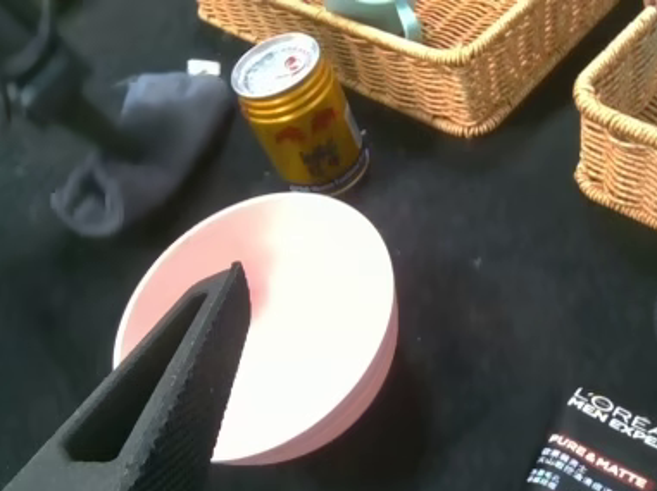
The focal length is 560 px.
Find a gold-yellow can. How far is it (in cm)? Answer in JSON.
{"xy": [294, 102], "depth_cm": 34.1}
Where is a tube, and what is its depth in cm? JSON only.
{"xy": [618, 471], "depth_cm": 24.4}
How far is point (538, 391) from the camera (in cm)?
29.4
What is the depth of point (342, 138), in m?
0.375
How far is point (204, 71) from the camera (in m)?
0.529
